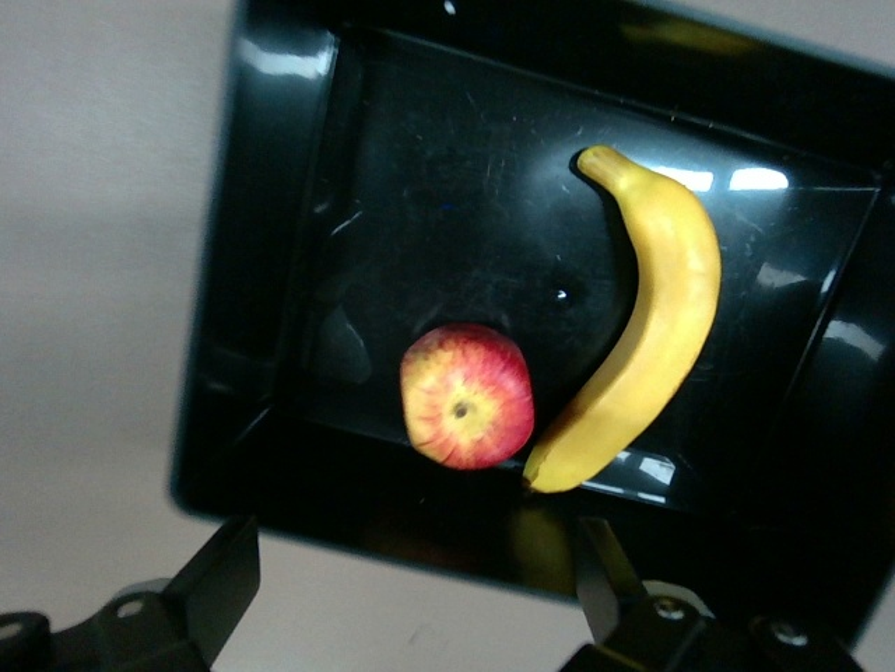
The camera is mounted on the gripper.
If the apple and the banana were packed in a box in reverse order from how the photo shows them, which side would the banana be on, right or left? Left
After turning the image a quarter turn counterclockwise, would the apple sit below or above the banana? Below
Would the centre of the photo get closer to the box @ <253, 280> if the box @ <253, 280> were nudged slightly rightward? Yes
